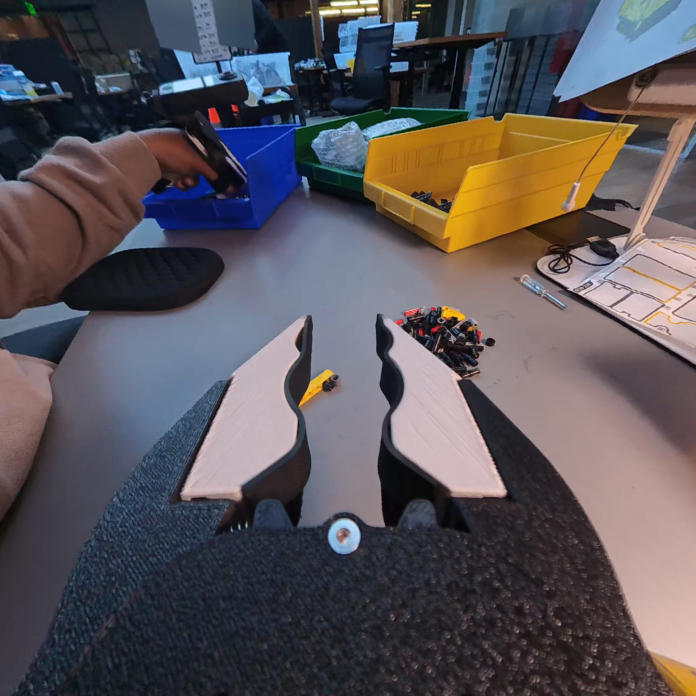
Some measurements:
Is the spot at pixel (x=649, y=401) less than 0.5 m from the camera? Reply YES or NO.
YES
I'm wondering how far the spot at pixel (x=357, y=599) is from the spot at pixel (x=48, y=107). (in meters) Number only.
5.381
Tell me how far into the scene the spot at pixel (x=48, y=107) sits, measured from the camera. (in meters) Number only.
3.263
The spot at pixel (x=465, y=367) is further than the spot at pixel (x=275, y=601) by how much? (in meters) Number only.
0.194
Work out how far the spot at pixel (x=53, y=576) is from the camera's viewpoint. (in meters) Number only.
0.160
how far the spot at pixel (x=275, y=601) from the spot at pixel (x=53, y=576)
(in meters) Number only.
0.210
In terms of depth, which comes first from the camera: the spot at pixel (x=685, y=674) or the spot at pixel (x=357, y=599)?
spot at pixel (x=357, y=599)
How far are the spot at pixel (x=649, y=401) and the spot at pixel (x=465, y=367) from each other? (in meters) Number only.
0.126
